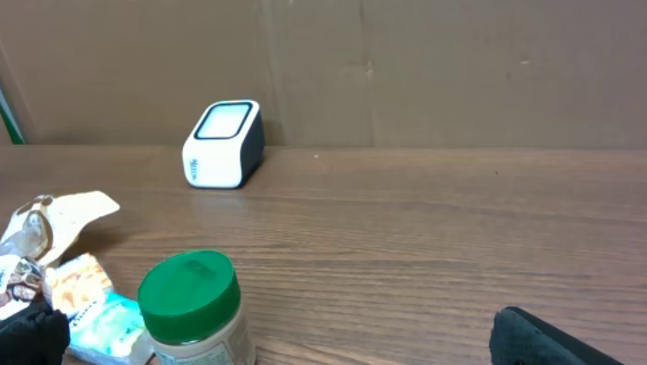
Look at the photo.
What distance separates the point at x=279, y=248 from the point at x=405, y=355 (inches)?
7 inches.
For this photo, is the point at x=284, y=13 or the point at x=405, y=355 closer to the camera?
The point at x=405, y=355.
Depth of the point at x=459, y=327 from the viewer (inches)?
13 inches.
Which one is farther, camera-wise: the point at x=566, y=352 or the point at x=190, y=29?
The point at x=190, y=29.
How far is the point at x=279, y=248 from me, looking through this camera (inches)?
18 inches.
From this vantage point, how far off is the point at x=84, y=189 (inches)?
25 inches.
